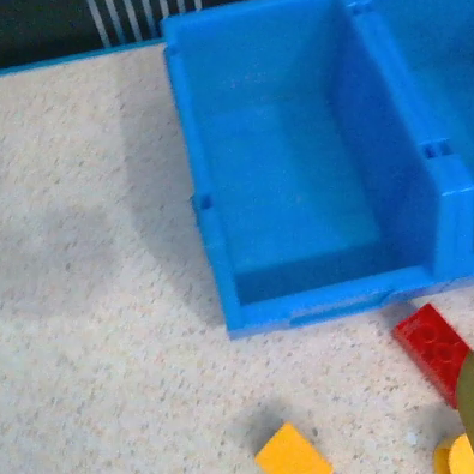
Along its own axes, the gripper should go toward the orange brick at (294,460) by 2 inches right and 8 inches down.
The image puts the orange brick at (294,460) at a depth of 11 inches.
